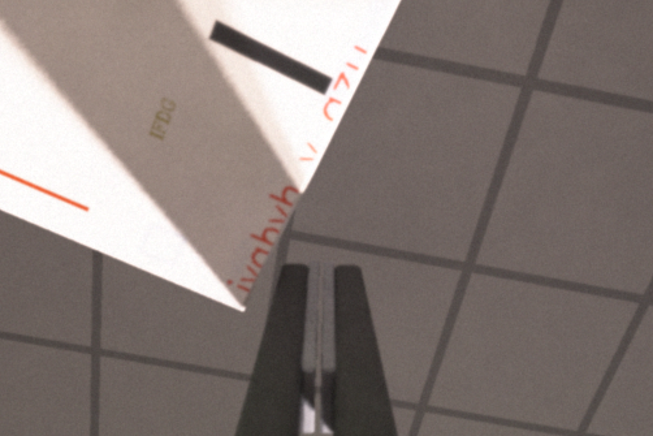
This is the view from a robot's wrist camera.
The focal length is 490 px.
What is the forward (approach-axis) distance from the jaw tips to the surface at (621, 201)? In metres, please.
0.037 metres

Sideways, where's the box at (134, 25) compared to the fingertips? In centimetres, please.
3.0 centimetres to the left

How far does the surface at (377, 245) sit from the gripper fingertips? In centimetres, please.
4.3 centimetres

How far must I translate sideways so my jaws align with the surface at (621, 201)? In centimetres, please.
8.7 centimetres to the right

